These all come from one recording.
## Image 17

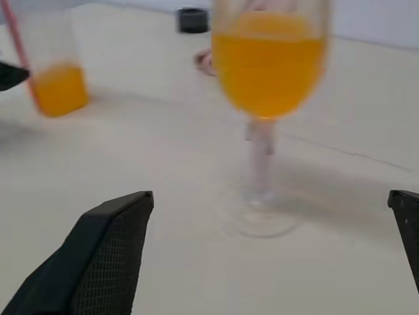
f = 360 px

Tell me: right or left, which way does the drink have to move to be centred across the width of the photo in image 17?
Right.
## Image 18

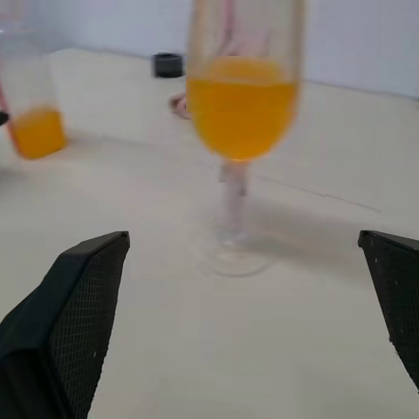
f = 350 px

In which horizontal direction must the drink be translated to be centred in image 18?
Right.
